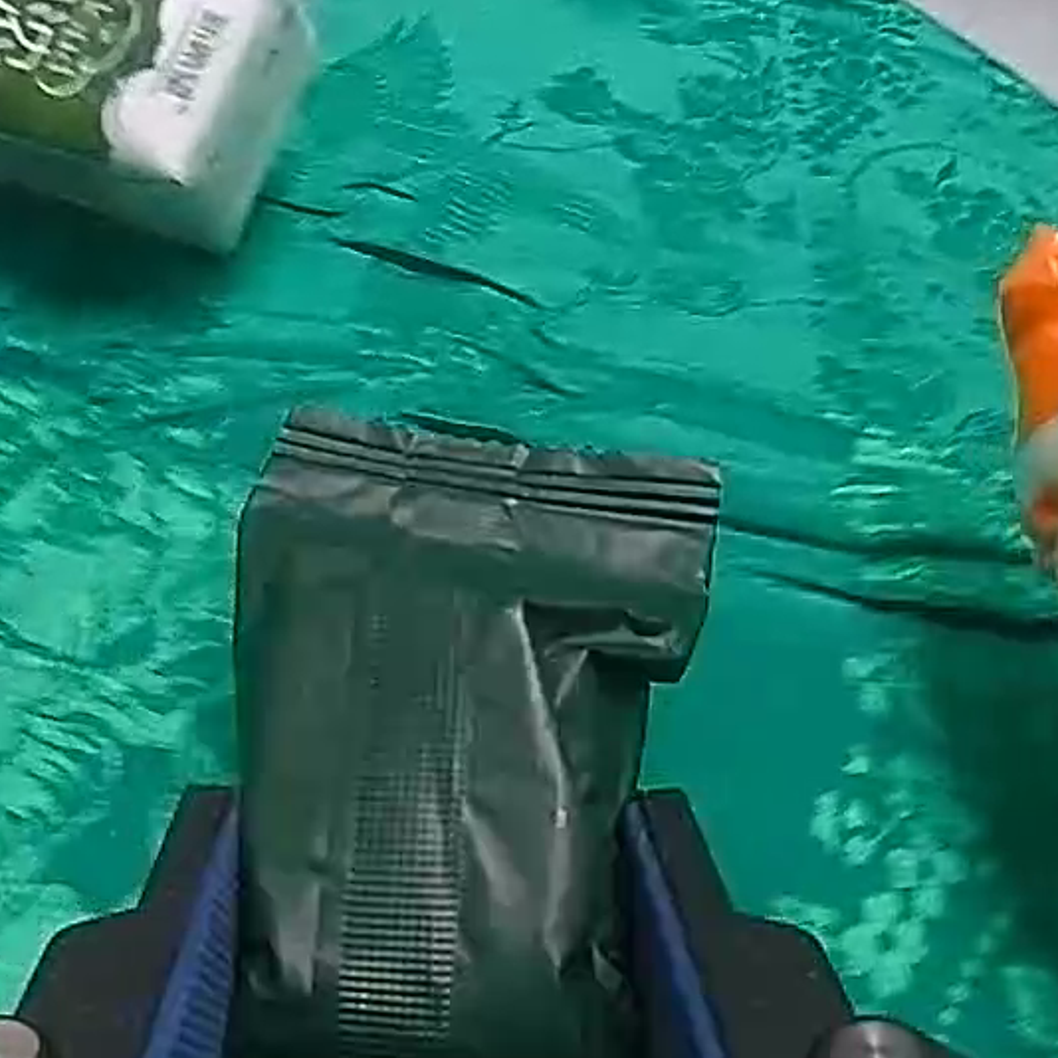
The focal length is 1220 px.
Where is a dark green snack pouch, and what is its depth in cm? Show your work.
Position in the image: (462, 732)
Endpoints: (236, 759), (630, 800)
Span in pixels = √((630 − 236)² + (800 − 759)²) = 396 px
True span ≈ 3.8 cm
Depth = focal length × true span ÷ span in pixels = 1220 × 3.8 ÷ 396 = 11.7 cm
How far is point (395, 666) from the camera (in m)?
0.117
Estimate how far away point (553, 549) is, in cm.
12.5
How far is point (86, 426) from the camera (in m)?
0.198
